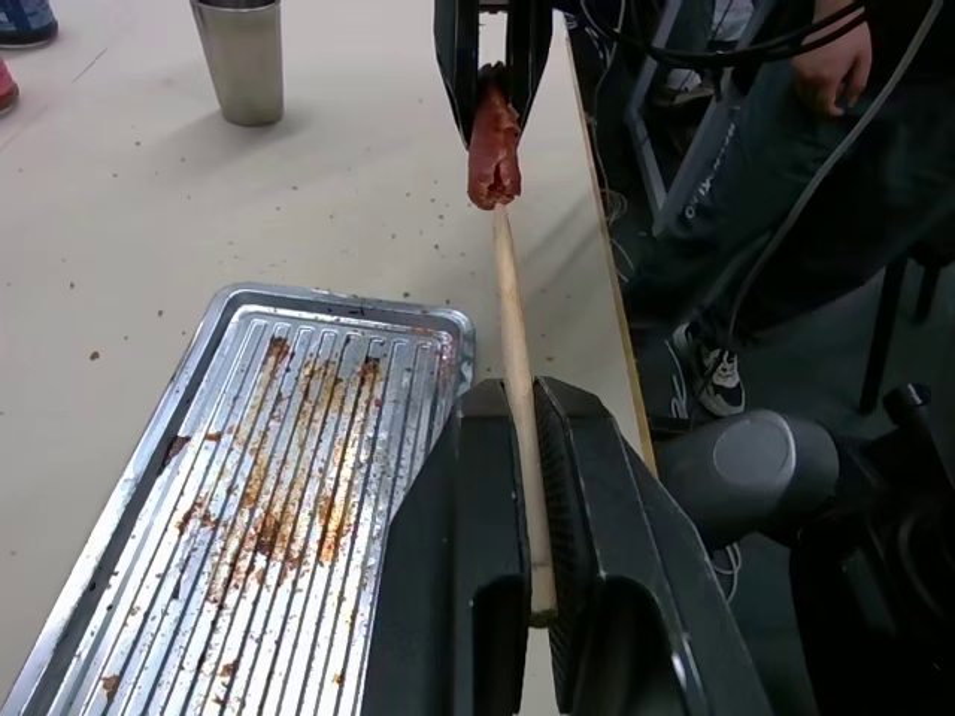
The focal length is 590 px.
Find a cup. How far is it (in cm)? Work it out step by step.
Position in the image: (242, 58)
Edges: (208, 64), (281, 61)
Size in the image = √((281 - 208)² + (64 - 61)²) = 73 px
Physical size ≈ 4.9 cm
Depth = focal length × physical size / size in the image = 590 × 4.9 / 73 = 39.6 cm
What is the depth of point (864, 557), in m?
0.353
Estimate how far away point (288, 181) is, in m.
0.395
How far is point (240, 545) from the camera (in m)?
0.230
